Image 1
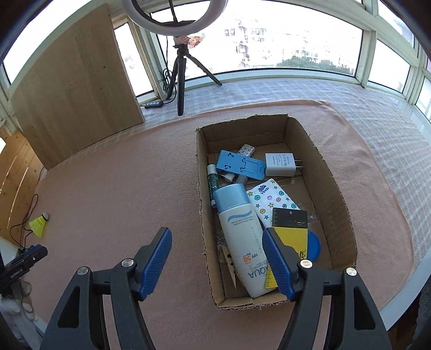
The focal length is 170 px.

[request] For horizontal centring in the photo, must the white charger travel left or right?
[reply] left
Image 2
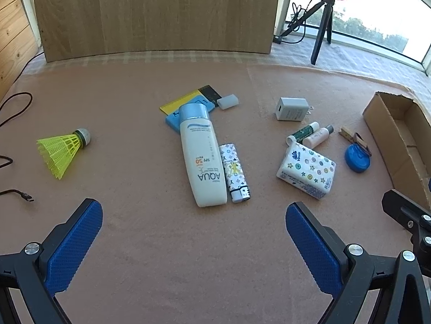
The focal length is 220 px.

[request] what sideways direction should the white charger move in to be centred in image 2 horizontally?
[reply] left
